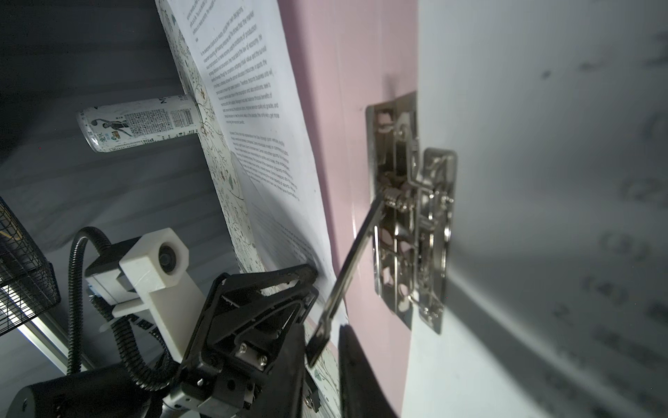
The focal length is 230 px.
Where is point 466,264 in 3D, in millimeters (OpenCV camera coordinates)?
(47, 19, 77)

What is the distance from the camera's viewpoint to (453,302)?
0.09m

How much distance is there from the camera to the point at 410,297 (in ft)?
0.34

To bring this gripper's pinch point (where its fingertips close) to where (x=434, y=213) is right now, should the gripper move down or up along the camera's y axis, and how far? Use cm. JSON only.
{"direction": "up", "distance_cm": 4.7}

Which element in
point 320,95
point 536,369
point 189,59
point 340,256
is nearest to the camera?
point 536,369

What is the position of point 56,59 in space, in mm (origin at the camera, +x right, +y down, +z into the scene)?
(-415, -212, 365)

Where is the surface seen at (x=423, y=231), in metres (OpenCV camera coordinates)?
(0.036, 0.009, 0.084)

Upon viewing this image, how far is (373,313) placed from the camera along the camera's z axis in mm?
139

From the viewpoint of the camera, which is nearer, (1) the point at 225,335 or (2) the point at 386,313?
(2) the point at 386,313

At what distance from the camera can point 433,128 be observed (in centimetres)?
6.9

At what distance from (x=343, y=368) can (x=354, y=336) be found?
1.2 centimetres

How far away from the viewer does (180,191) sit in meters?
0.53

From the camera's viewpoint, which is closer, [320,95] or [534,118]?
[534,118]

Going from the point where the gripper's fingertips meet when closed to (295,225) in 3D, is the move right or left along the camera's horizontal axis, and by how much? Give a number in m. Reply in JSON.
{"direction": "left", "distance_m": 0.022}

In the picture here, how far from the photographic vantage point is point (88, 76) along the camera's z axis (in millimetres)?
391

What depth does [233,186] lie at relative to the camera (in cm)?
35.7

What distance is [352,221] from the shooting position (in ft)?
0.40

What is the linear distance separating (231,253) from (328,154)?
0.61 metres

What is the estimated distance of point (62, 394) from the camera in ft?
0.50

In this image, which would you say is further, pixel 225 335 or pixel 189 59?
pixel 189 59

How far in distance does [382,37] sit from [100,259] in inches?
7.77

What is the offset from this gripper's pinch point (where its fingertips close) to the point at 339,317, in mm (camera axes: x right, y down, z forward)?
(14, 34, 91)

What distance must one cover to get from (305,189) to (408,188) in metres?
0.08

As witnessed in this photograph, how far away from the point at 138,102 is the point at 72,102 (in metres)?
0.16

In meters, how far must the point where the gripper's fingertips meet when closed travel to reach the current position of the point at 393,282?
0.04

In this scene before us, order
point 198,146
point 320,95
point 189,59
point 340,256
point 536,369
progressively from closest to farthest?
point 536,369 → point 320,95 → point 340,256 → point 189,59 → point 198,146

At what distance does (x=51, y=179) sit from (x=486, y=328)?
2.032 feet
